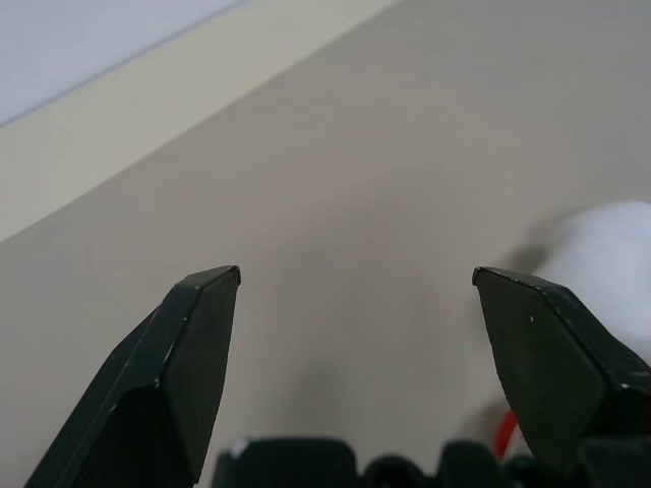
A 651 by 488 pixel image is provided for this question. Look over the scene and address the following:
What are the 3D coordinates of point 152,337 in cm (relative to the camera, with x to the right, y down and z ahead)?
(-2.8, 1.5, 6.5)

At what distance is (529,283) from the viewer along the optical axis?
0.08 meters

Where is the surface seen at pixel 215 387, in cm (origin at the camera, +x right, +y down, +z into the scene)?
(-2.1, 2.8, 7.8)

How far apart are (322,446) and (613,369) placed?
0.150 feet

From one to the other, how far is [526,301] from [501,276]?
0.048ft

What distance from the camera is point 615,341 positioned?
65 millimetres

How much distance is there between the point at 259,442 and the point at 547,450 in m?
0.05

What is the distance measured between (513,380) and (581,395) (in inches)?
0.76

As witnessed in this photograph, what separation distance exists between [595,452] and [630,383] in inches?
0.55

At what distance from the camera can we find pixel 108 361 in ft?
0.20

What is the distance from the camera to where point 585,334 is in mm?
66

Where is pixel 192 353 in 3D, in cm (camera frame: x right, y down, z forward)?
(-2.3, 1.8, 6.8)

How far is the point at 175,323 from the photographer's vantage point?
67mm

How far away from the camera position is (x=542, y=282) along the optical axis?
3.24 inches

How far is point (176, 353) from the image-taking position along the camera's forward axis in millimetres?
63

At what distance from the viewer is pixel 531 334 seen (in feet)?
0.25

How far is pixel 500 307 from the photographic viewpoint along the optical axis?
91 mm
